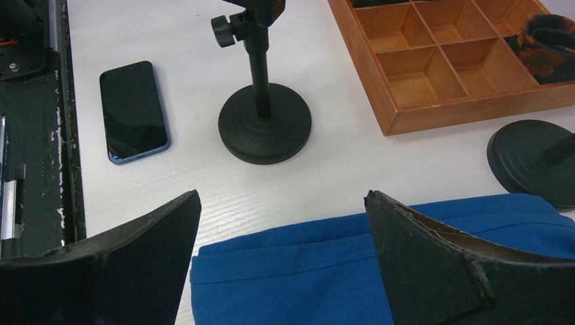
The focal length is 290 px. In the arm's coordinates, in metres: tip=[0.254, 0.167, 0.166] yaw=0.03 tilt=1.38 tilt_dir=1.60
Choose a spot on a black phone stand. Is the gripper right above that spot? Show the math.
Black phone stand: at (264, 123)
Spot straight below the gripper: (281, 248)
Offset right in the image ~ -0.021 m
Offset up in the image ~ 0.147 m
Image right, in the arm's axes = (cos(yaw), sin(yaw)) = (cos(0.03), sin(0.03)) = (1.000, 0.030)
Image up, in the arm's axes = (-sin(yaw), cos(yaw)) = (-0.030, 1.000)
Move = offset right * image right + offset up * image up = -0.021 * (1.000, 0.030) + 0.147 * (-0.030, 1.000) = (-0.025, 0.146) m
New position = tip + move = (0.254, 0.167) + (-0.025, 0.146) = (0.229, 0.313) m
Distance to move = sqrt((-0.025)**2 + 0.146**2) = 0.148 m
Lined up (within 0.02 m)? 0.148 >= 0.02, so no
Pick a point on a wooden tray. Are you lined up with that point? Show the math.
Wooden tray: at (446, 77)
Spot straight below the gripper: (281, 248)
Offset right in the image ~ 0.198 m
Offset up in the image ~ 0.204 m
Image right, in the arm's axes = (cos(yaw), sin(yaw)) = (cos(0.03), sin(0.03)) = (1.000, 0.030)
Image up, in the arm's axes = (-sin(yaw), cos(yaw)) = (-0.030, 1.000)
Move = offset right * image right + offset up * image up = 0.198 * (1.000, 0.030) + 0.204 * (-0.030, 1.000) = (0.192, 0.210) m
New position = tip + move = (0.254, 0.167) + (0.192, 0.210) = (0.446, 0.377) m
Distance to move = sqrt(0.192**2 + 0.210**2) = 0.285 m
Lined up (within 0.02 m)? 0.285 >= 0.02, so no
